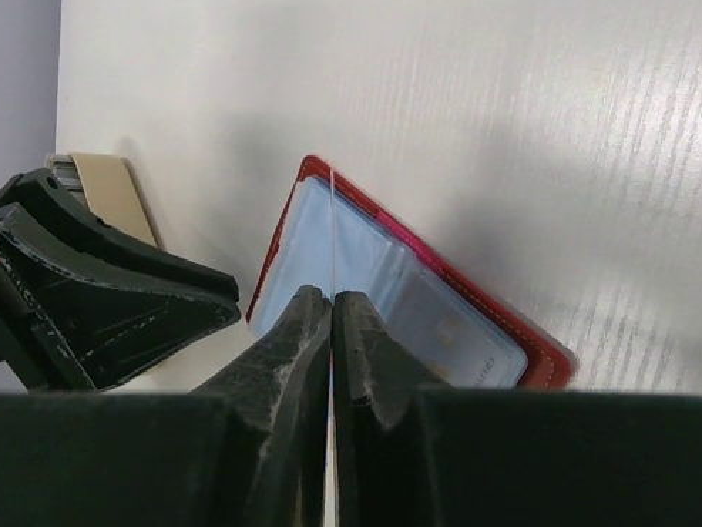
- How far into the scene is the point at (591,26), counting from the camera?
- 16.8 cm.
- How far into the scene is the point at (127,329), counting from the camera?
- 27.2 cm.
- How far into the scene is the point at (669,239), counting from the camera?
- 15.8 cm.
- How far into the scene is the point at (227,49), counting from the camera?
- 32.6 cm.
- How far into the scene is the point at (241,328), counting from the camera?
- 33.3 cm.
